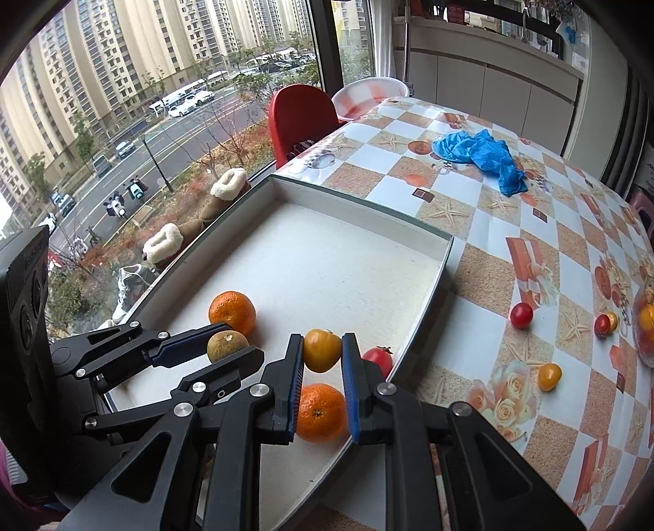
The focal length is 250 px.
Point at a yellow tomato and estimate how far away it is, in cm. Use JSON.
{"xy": [323, 347], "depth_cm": 11.2}
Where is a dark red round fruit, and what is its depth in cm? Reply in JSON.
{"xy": [521, 316], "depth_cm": 15.9}
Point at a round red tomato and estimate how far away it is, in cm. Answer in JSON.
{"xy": [380, 354], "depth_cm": 15.8}
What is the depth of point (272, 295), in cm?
21.7
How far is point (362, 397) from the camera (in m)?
0.08
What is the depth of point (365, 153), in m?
0.34
